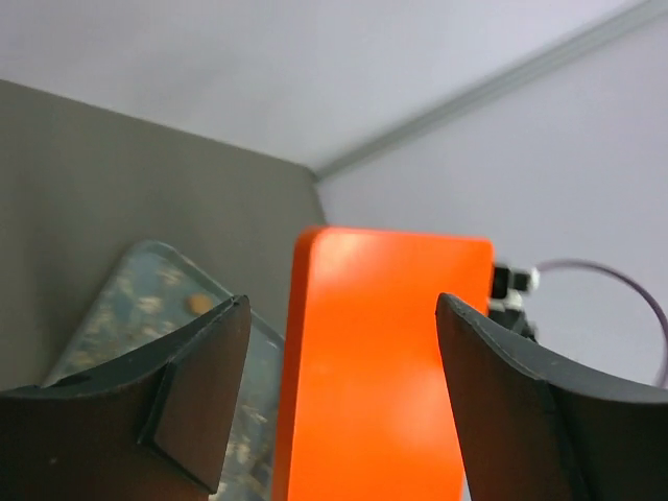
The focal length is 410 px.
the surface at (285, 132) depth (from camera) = 77.6 cm.
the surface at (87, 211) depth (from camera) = 47.2 cm.
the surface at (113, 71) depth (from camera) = 48.6 cm.
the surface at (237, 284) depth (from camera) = 64.2 cm.
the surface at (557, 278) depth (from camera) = 78.5 cm.
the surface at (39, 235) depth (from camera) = 42.0 cm.
